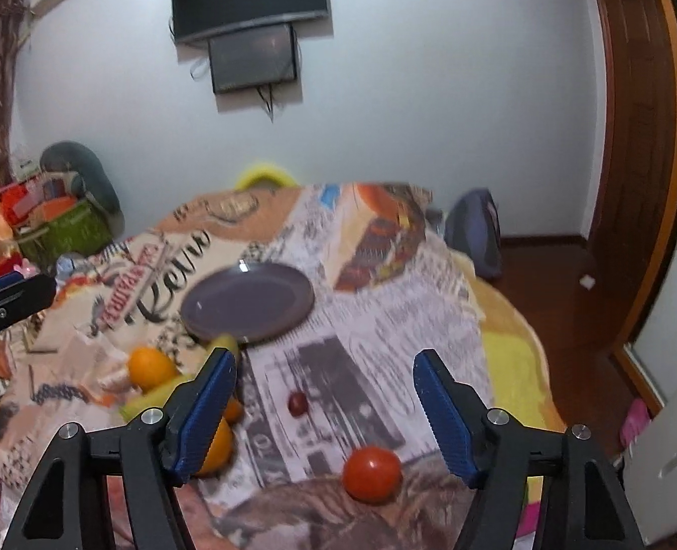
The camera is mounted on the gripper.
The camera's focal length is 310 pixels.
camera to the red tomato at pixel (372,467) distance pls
20.2 cm
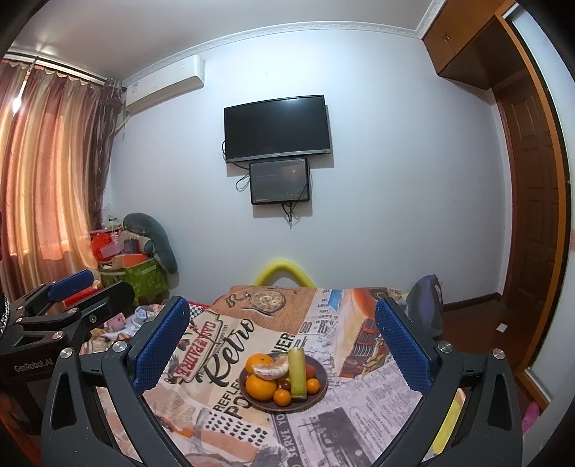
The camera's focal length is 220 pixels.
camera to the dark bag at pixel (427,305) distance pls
121.1 cm
